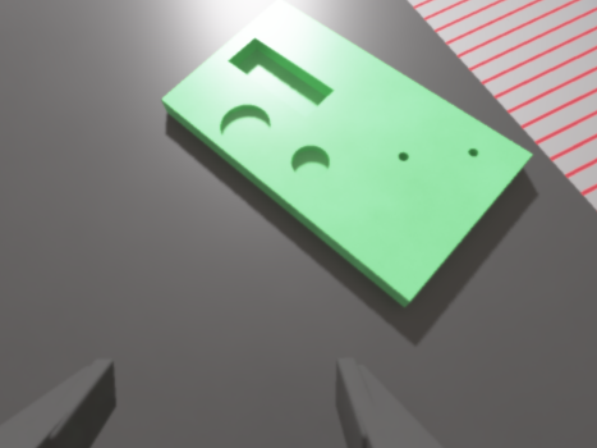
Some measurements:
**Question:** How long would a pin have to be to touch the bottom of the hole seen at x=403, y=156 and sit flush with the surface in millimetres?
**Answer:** About 8 millimeters

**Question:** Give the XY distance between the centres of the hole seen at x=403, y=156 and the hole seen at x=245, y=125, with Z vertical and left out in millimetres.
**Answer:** About 93 millimeters

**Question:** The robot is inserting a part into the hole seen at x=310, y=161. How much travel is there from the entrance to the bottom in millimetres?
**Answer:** About 6 millimeters

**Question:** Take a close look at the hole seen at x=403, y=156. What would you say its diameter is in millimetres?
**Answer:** About 6 millimeters

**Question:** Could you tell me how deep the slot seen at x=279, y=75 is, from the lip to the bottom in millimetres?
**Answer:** About 11 millimeters

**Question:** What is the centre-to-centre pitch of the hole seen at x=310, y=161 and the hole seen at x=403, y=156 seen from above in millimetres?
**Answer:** About 52 millimeters

